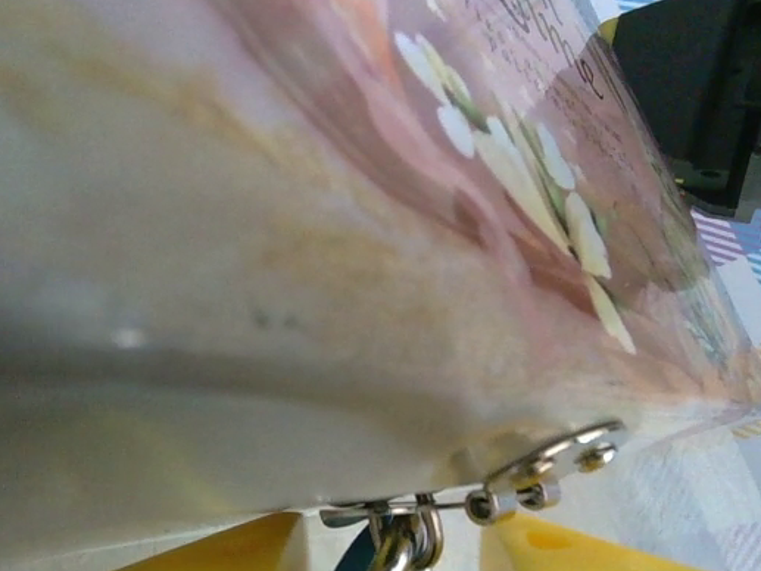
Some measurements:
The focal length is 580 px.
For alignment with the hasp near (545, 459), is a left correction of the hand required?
Nope
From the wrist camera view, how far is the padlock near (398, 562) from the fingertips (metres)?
0.007 m, roughly.
